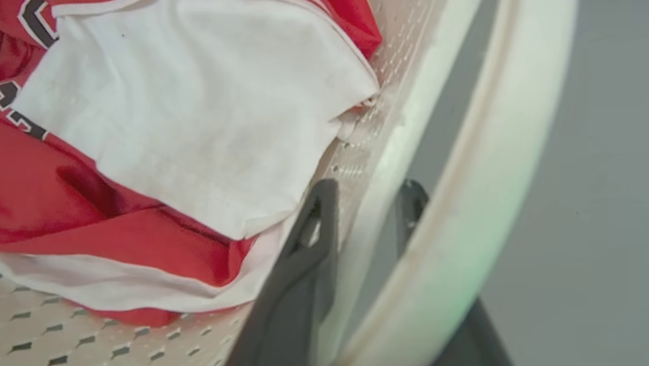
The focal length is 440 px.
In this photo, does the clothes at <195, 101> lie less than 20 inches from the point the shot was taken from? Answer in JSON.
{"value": true}
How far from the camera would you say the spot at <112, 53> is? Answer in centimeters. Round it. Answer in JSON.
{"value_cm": 23}
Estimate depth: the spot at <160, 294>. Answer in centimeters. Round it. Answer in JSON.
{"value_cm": 21}
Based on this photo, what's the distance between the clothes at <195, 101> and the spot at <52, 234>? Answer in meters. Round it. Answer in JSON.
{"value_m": 0.09}
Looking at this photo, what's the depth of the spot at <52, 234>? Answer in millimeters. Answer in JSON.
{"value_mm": 213}
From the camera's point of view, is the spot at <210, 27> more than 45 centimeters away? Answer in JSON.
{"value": false}
